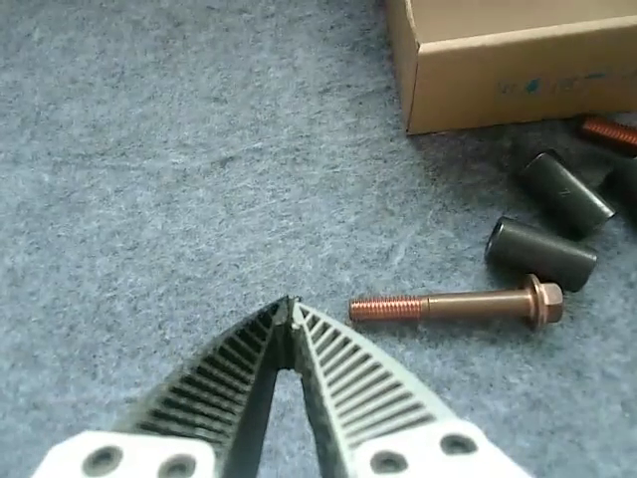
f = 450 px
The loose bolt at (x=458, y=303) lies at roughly 164 millimeters from the camera.
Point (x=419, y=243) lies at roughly 182 millimeters from the camera.
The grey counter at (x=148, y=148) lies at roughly 214 millimeters from the camera.
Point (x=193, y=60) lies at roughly 230 millimeters from the camera.
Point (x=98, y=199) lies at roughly 208 millimeters from the camera.
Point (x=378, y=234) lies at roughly 185 millimeters from the camera.
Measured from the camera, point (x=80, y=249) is 200 millimeters away.
